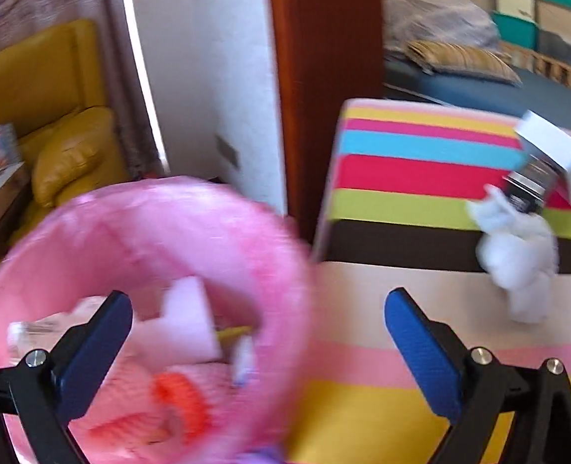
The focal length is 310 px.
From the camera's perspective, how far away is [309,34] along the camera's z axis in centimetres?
50.3

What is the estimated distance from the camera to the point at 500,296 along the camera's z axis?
170 millimetres

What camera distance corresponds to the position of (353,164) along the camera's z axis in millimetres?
308

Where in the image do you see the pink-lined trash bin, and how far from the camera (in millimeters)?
(141, 238), 268 millimeters

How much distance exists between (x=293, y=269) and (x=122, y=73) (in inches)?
57.59

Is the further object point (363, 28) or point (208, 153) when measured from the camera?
point (208, 153)

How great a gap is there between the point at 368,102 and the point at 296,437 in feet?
1.518

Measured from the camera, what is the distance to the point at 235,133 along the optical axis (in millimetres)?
1041

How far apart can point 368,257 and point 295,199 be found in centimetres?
54.1

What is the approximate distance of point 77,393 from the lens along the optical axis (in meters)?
0.062

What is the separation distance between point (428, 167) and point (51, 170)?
762 millimetres

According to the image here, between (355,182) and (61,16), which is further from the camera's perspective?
(61,16)

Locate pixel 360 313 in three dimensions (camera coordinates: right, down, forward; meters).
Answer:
(0.046, 0.050, 0.178)

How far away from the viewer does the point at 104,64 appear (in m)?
1.092

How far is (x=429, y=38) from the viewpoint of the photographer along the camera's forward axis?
1350 millimetres

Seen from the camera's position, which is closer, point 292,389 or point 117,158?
point 292,389

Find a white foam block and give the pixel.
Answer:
(188, 327)

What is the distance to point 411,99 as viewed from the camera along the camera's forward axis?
4.118 ft

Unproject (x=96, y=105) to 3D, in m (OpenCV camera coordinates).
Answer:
(-0.758, -0.502, 0.991)
